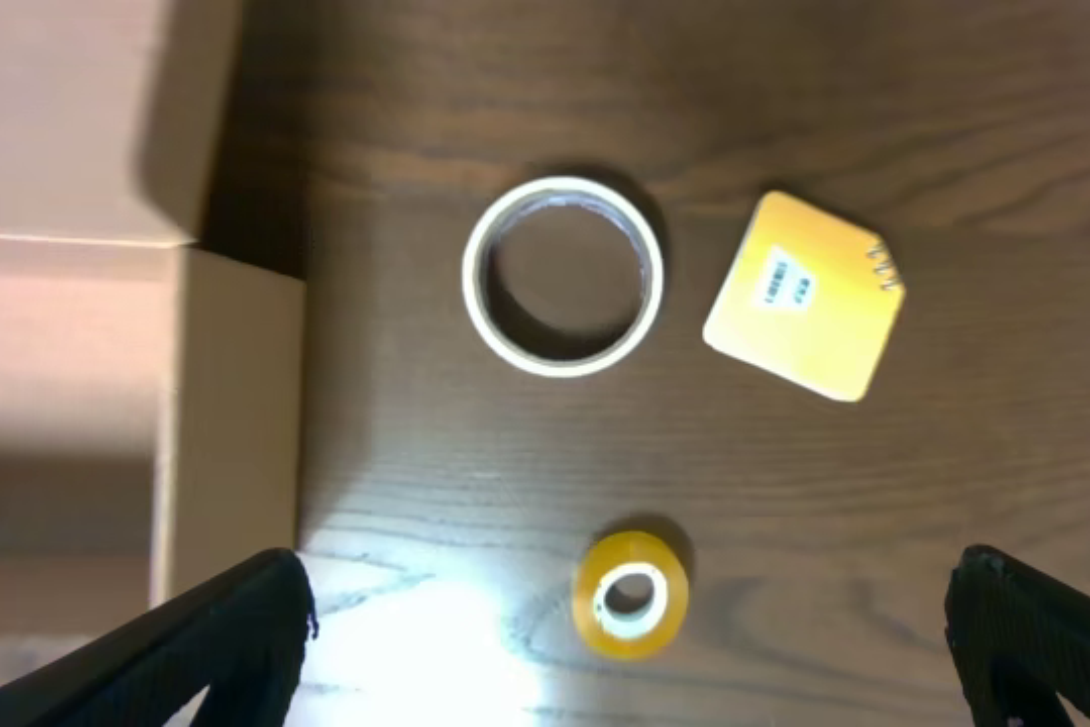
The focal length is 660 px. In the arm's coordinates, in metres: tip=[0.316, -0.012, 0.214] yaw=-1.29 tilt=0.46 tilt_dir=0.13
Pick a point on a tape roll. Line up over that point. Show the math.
Tape roll: at (556, 190)
Going straight down, the gripper lands at: (590, 442)
Gap right in the image ≈ -0.017 m
Gap up in the image ≈ 0.117 m
Image right, in the arm's axes = (cos(yaw), sin(yaw)) = (cos(-1.29), sin(-1.29)) = (0.277, -0.961)
Image up, in the arm's axes = (-sin(yaw), cos(yaw)) = (0.961, 0.277)
Move = gap right × image right + gap up × image up = -0.017 × (0.277, -0.961) + 0.117 × (0.961, 0.277) = (0.108, 0.049) m
New position = tip + move = (0.316, -0.012) + (0.108, 0.049) = (0.424, 0.037) m
Distance to move = √(0.108² + 0.049²) = 0.119 m
Lined up to begin with (within 0.02 m)? 0.119 ≥ 0.02, so no
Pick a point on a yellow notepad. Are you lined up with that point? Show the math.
Yellow notepad: at (812, 295)
Going straight down, the gripper lands at: (590, 442)
Gap right in the image ≈ 0.104 m
Gap up in the image ≈ 0.072 m
Image right, in the arm's axes = (cos(yaw), sin(yaw)) = (cos(-1.29), sin(-1.29)) = (0.277, -0.961)
Image up, in the arm's axes = (-sin(yaw), cos(yaw)) = (0.961, 0.277)
Move = gap right × image right + gap up × image up = 0.104 × (0.277, -0.961) + 0.072 × (0.961, 0.277) = (0.098, -0.080) m
New position = tip + move = (0.316, -0.012) + (0.098, -0.080) = (0.414, -0.092) m
Distance to move = √(0.098² + (-0.080)²) = 0.127 m
Lined up (within 0.02 m)? 0.127 ≥ 0.02, so no
